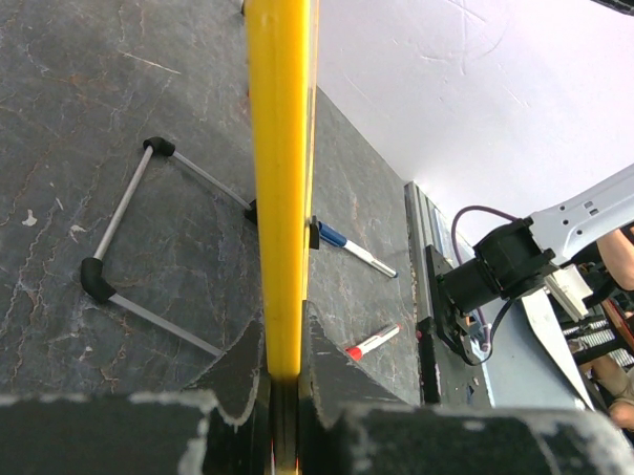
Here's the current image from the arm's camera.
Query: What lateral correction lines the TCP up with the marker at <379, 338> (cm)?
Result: right: 8.5 cm
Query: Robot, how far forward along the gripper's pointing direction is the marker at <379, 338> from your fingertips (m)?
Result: 0.133 m
